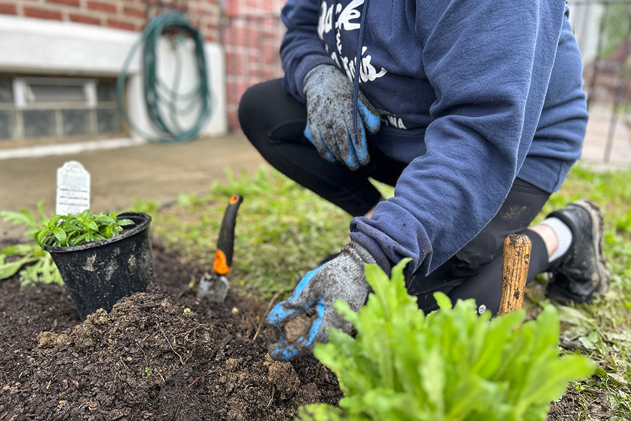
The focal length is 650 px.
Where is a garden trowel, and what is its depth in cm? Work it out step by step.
Pixel: (222, 256)
Edge pixels: (211, 300), (237, 194)
Size in the image = sqrt((237 - 211)^2 + (300 - 194)^2) = 109 px
Actual size: about 19.4 cm
Depth = focal length * actual size / size in the image = 650 * 19.4 / 109 = 115.7 cm
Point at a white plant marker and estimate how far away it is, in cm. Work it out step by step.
Pixel: (72, 188)
Edge pixels: (71, 212), (74, 161)
Size in the image = sqrt((74 - 71)^2 + (212 - 161)^2) = 51 px
Actual size: about 8.4 cm
Depth = focal length * actual size / size in the image = 650 * 8.4 / 51 = 107.1 cm
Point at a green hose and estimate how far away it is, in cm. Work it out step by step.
Pixel: (164, 90)
Edge pixels: (162, 14), (172, 142)
Size in the image = sqrt((172 - 162)^2 + (142 - 14)^2) = 128 px
Actual size: about 53.7 cm
Depth = focal length * actual size / size in the image = 650 * 53.7 / 128 = 272.7 cm
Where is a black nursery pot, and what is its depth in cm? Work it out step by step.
Pixel: (107, 266)
Edge pixels: (69, 291), (148, 240)
Size in the image = sqrt((148 - 69)^2 + (291 - 240)^2) = 94 px
Actual size: about 14.2 cm
Depth = focal length * actual size / size in the image = 650 * 14.2 / 94 = 98.2 cm
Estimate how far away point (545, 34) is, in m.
0.82
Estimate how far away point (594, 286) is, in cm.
118.7
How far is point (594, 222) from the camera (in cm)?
119.4
